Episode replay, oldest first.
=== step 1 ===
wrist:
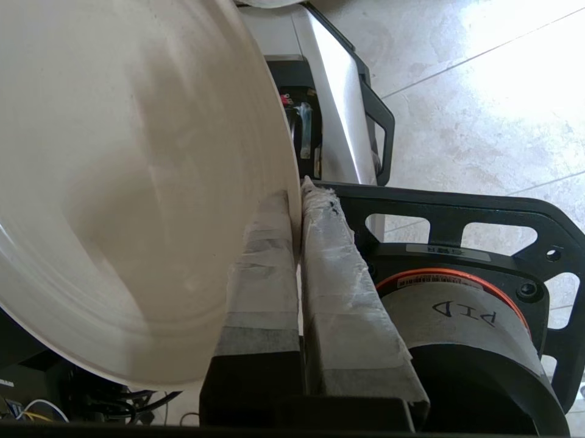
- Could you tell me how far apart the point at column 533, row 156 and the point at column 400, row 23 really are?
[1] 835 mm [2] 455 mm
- [2] 455 mm
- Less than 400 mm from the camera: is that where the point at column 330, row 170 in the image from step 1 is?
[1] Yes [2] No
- [2] No
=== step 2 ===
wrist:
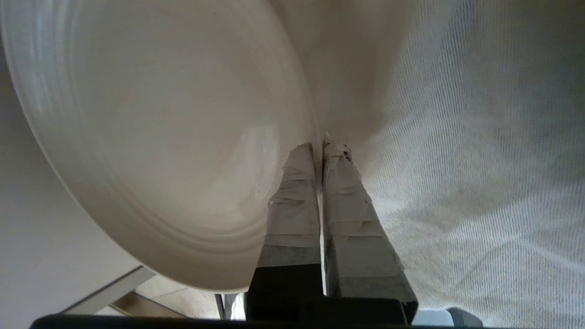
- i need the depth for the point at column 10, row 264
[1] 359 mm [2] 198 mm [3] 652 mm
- [2] 198 mm
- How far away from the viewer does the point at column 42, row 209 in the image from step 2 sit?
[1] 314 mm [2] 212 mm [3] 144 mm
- [2] 212 mm
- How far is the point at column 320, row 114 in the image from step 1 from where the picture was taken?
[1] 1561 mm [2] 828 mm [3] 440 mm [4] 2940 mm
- [2] 828 mm
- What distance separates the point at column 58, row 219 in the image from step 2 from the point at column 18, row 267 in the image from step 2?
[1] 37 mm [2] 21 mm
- [1] 37 mm
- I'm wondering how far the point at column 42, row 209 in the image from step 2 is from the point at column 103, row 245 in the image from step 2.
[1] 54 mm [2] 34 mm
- [1] 54 mm
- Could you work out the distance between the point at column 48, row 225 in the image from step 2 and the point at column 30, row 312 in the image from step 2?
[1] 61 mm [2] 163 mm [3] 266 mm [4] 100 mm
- [1] 61 mm
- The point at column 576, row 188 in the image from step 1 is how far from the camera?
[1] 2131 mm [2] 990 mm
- [2] 990 mm
